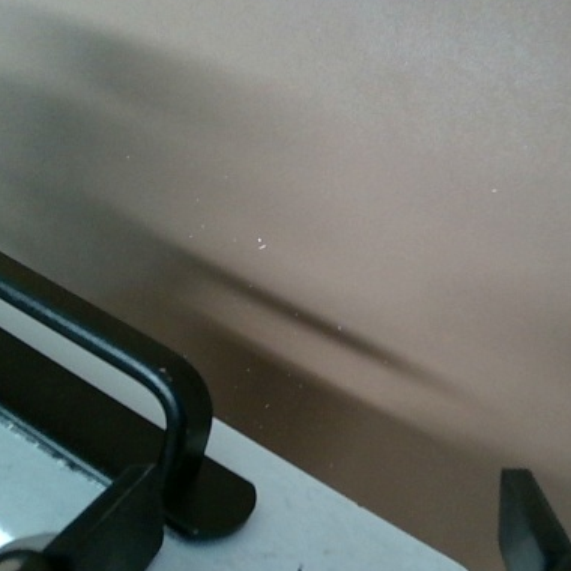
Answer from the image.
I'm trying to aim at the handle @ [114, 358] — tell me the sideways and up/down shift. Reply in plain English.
Shift 51 millimeters left and 41 millimeters up.
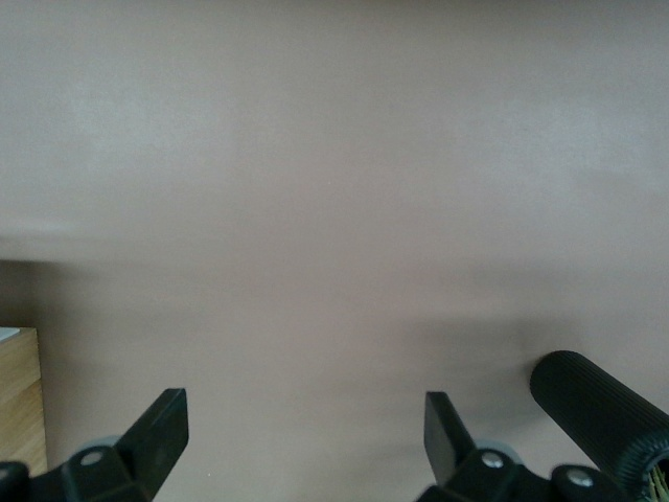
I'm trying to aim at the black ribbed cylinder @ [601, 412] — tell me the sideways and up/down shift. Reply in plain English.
Shift 315 millimeters right and 156 millimeters down.
